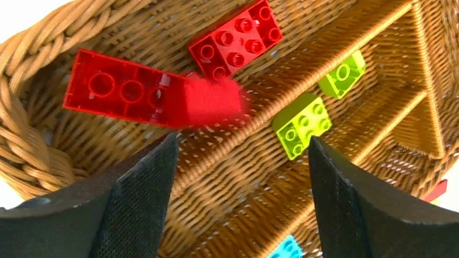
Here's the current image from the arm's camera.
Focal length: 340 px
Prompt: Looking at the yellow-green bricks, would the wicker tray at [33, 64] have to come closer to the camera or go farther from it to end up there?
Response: Farther

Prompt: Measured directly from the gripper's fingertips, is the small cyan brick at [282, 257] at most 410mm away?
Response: Yes

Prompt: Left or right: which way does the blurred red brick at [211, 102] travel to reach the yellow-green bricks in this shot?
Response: Right

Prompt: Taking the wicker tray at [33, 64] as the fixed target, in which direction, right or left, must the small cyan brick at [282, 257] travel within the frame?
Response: Left

